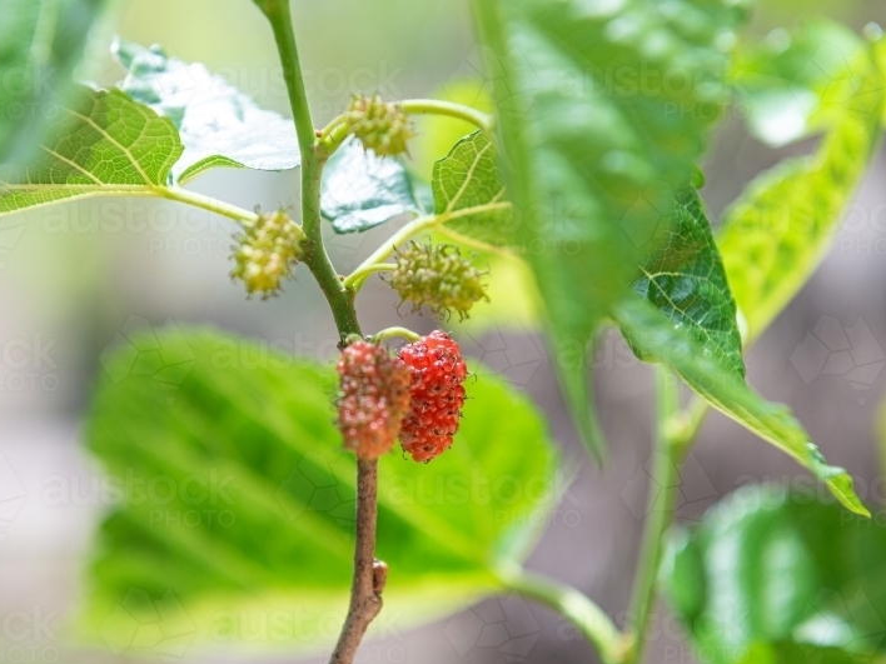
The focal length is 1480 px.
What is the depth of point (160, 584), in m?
0.30
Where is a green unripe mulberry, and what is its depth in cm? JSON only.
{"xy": [437, 280], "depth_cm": 18.3}
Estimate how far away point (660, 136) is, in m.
0.15
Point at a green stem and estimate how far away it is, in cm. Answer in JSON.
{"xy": [575, 614], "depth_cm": 27.5}
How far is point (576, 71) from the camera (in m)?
0.15
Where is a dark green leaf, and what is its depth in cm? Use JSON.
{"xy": [289, 500], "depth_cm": 29.3}
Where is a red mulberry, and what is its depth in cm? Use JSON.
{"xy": [433, 395], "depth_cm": 18.6}
